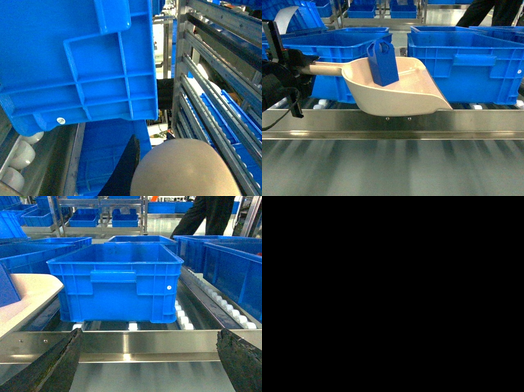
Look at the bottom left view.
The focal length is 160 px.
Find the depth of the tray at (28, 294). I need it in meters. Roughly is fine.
Roughly 0.36m
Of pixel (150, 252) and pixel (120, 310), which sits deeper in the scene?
Pixel (150, 252)
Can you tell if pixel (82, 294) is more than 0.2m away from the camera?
Yes
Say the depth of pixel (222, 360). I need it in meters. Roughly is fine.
Roughly 0.09m
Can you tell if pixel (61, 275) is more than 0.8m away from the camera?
No
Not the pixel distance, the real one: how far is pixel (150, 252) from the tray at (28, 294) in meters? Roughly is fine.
Roughly 0.56m
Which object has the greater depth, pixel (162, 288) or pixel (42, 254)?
Pixel (42, 254)
